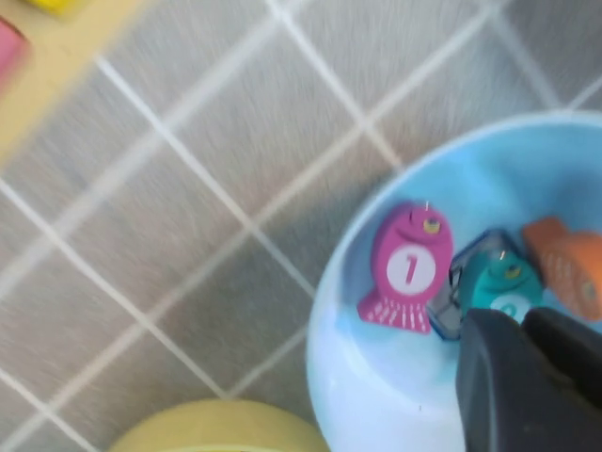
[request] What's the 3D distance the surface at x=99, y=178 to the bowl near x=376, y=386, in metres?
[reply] 0.113
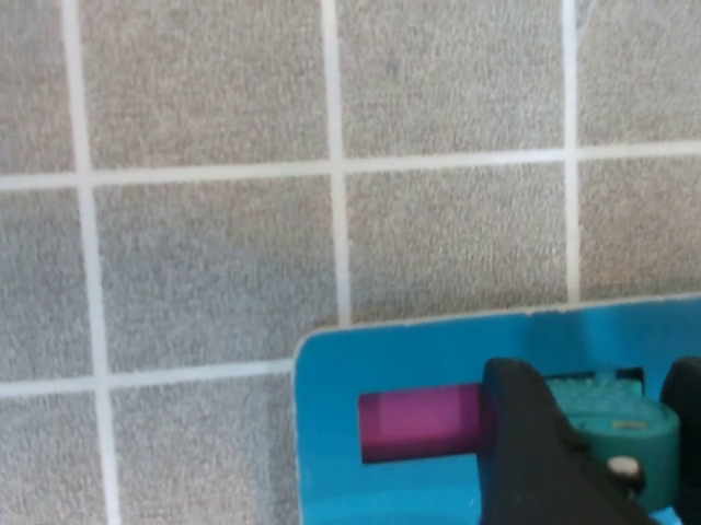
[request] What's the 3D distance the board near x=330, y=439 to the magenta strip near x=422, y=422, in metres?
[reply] 0.018
